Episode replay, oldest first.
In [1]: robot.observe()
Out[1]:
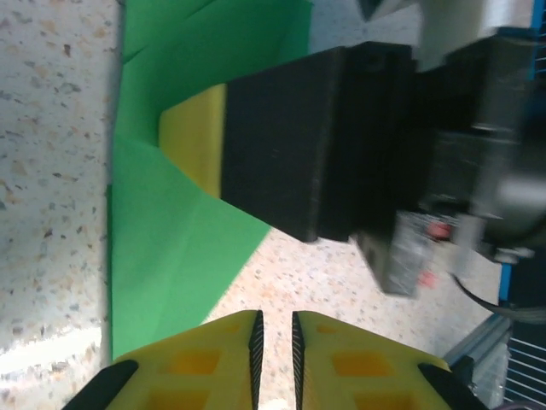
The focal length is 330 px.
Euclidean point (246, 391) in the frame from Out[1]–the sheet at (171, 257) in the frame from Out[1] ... 8 cm
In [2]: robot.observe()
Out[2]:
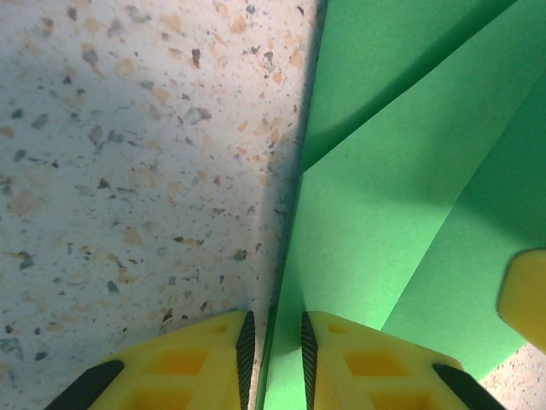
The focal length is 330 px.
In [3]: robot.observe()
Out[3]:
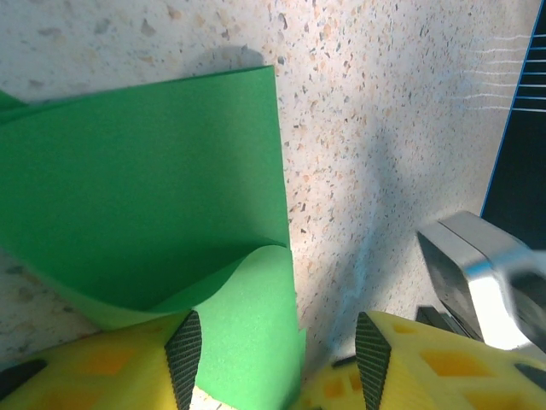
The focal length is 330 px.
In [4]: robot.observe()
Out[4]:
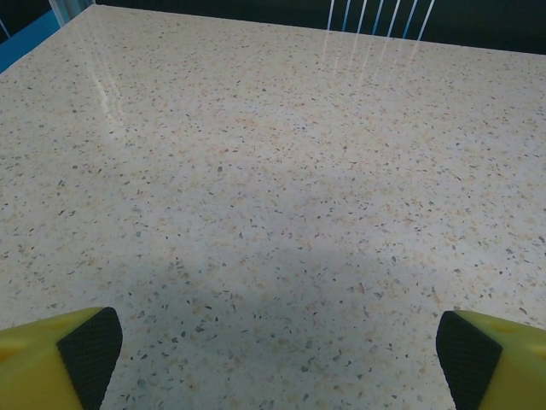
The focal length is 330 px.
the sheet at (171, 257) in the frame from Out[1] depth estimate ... 14 cm
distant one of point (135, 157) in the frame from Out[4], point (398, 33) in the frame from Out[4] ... point (398, 33) in the frame from Out[4]
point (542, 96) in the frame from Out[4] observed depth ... 31 cm
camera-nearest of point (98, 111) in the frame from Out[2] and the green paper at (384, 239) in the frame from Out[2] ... point (98, 111) in the frame from Out[2]
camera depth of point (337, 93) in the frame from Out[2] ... 9 cm
